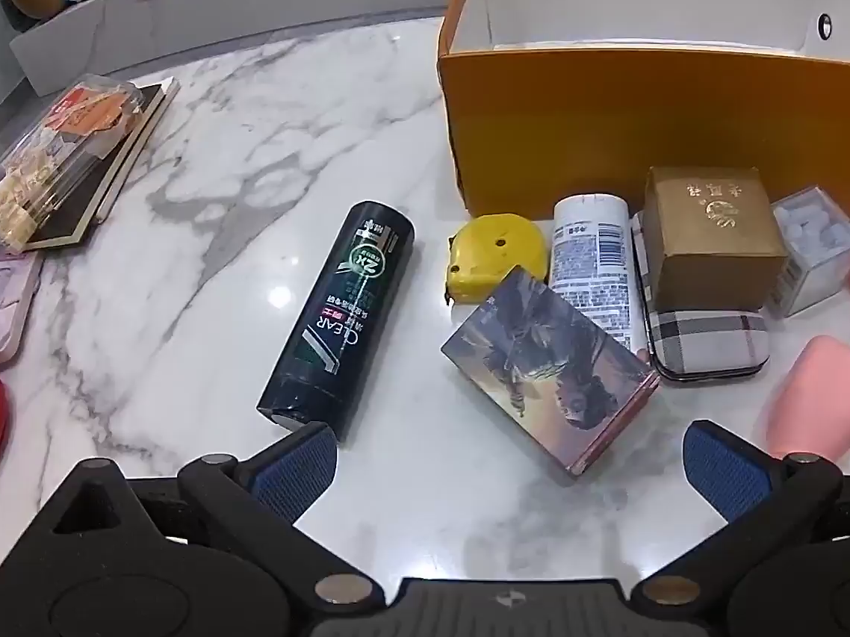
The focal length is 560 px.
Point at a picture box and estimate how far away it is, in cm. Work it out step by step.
Pixel: (549, 371)
Endpoints: (507, 414), (593, 323)
Size in pixels = √((593 - 507)² + (414 - 323)²) = 125 px
True size ≈ 5.5 cm
Depth = focal length × true size / size in pixels = 560 × 5.5 / 125 = 24.6 cm
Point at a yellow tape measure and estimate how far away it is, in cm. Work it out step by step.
Pixel: (497, 259)
Endpoints: (445, 272), (544, 235)
Size in pixels = √((544 - 445)² + (272 - 235)²) = 106 px
True size ≈ 5.6 cm
Depth = focal length × true size / size in pixels = 560 × 5.6 / 106 = 29.6 cm
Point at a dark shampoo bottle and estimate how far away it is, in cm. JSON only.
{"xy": [340, 319], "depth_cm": 26.5}
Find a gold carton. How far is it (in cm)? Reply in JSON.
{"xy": [713, 237], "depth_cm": 23.0}
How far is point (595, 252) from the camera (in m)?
0.281
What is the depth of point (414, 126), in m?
0.396
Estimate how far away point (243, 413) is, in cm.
27.2
